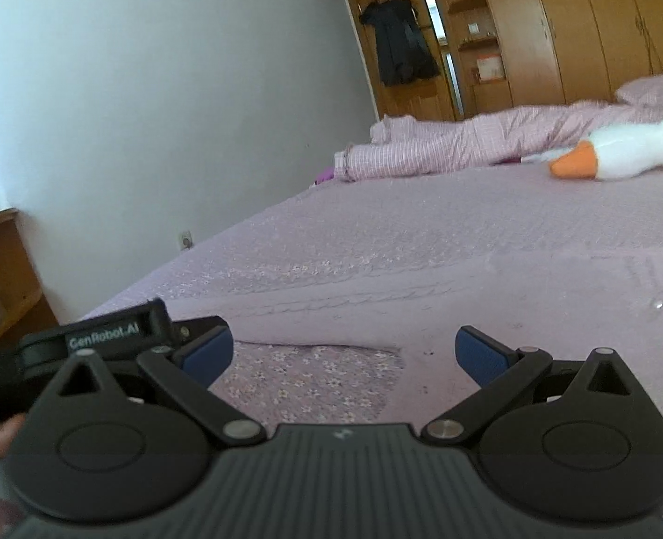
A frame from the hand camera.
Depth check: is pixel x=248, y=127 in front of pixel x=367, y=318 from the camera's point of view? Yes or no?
no
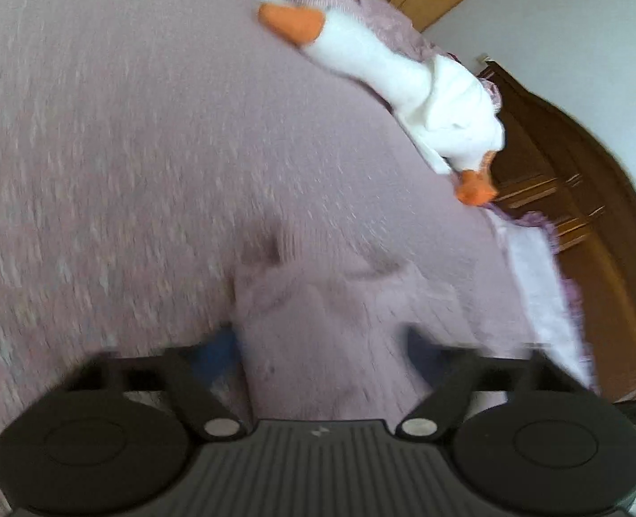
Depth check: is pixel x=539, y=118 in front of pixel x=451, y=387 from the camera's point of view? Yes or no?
no
